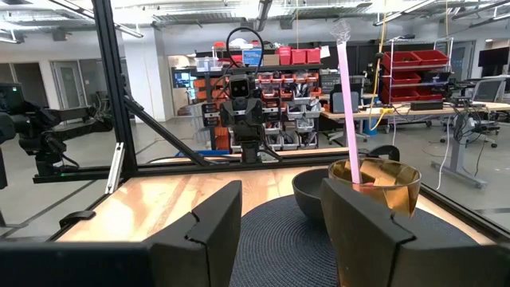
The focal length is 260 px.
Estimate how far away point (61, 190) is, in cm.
277.2
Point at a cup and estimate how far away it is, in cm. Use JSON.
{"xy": [390, 178], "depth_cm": 29.1}
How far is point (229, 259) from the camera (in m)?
0.081
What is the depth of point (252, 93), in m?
0.622
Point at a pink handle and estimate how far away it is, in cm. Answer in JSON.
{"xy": [343, 52], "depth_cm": 21.0}
